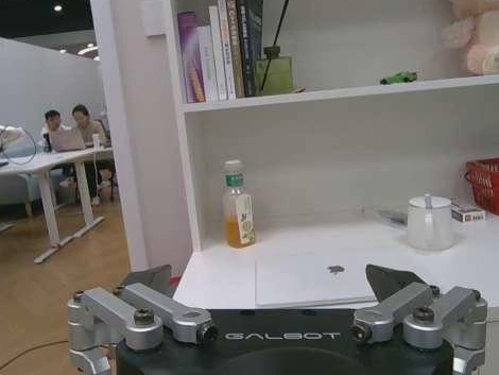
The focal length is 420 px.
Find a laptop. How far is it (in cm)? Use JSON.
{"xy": [68, 139], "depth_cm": 475.6}
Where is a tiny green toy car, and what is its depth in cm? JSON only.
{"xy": [402, 75], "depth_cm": 94.0}
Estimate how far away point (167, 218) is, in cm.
124.2
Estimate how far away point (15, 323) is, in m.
2.337
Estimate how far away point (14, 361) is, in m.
1.974
